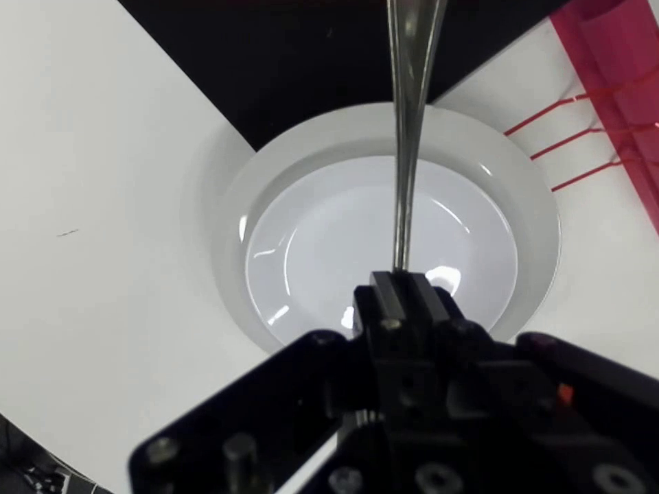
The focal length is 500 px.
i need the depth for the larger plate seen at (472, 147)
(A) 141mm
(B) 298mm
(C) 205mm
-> B
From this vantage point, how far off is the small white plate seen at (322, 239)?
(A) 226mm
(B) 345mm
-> B
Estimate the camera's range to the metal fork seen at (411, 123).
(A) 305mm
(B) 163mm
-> B
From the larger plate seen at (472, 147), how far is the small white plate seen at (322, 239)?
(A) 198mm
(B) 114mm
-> B
